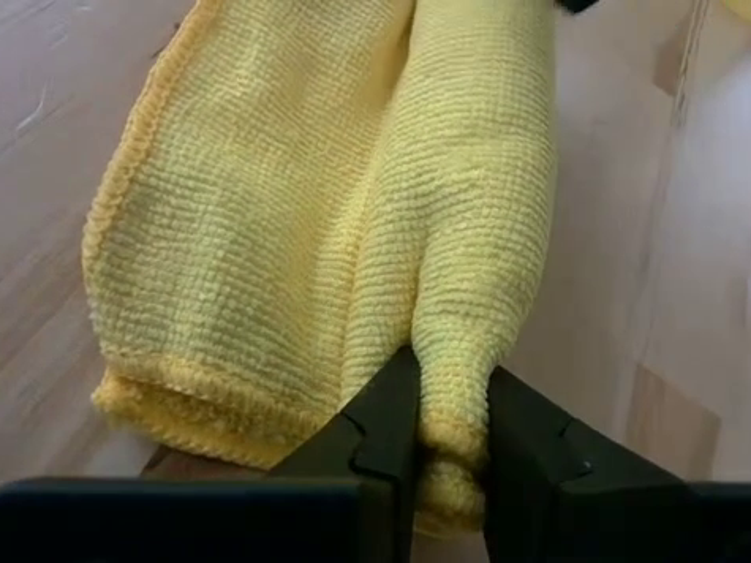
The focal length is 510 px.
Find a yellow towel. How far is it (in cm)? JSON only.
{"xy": [318, 230], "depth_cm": 11.9}
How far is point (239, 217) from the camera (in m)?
0.109
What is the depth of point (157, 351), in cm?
9.8
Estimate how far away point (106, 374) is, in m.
0.099
